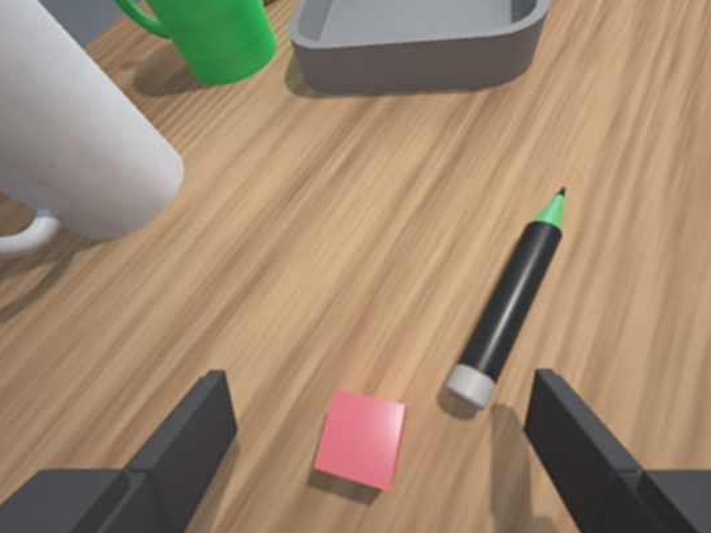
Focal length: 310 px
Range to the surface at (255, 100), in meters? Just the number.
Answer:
0.231
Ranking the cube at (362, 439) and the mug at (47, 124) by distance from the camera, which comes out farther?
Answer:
mug
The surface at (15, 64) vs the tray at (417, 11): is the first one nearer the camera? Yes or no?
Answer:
yes
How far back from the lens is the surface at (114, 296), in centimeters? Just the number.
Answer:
17.5
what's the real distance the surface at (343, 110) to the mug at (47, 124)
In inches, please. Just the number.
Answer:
5.7
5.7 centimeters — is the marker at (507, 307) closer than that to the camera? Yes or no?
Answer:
no
